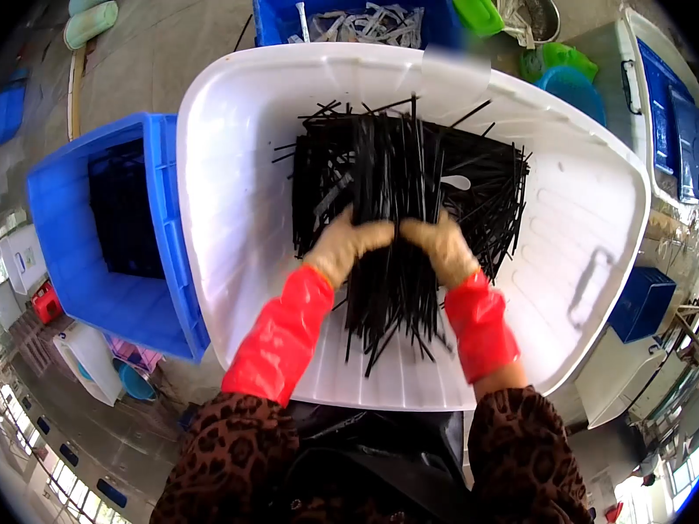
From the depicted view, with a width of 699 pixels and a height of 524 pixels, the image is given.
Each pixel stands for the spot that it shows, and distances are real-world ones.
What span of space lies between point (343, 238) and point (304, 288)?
8.8 cm

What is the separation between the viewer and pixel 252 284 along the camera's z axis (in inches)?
19.35

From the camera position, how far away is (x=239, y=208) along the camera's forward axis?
15.97 inches

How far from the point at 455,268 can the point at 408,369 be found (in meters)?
0.25

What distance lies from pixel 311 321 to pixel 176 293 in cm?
20.1

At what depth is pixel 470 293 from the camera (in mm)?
354

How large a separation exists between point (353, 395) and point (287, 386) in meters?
0.17

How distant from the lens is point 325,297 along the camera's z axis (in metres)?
0.39

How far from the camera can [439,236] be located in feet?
1.23

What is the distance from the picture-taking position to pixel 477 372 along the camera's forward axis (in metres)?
0.32

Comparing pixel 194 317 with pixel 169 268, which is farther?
pixel 194 317

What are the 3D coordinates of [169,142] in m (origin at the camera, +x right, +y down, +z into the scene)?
(-0.228, -0.155, 0.261)

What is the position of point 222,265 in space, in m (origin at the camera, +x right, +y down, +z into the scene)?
(-0.192, 0.004, 0.377)

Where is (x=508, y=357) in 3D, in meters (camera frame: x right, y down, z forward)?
(0.216, 0.127, 0.301)

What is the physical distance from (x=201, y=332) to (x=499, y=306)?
475 millimetres

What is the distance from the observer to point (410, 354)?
537mm

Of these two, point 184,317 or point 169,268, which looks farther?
point 184,317

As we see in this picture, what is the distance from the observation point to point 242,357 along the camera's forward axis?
304mm

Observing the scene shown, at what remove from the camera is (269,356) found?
1.012ft

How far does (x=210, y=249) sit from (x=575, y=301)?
0.67 meters
